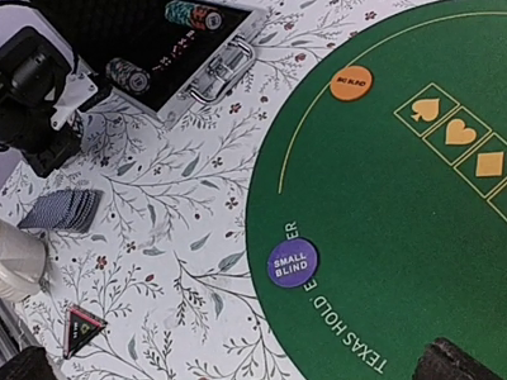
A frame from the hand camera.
[request] If I poke the orange button at <352, 81> on its left side, will it slide toward the centre of the photo?
[A] yes
[B] no
[reply] B
[request] A person stands in front of the camera, facing it. Which of their hands, right or left, is nearer to the orange button at <352, 81>?
[A] right
[B] left
[reply] B
